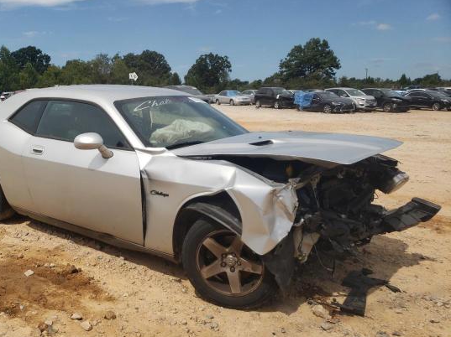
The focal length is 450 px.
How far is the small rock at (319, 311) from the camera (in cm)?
338.3
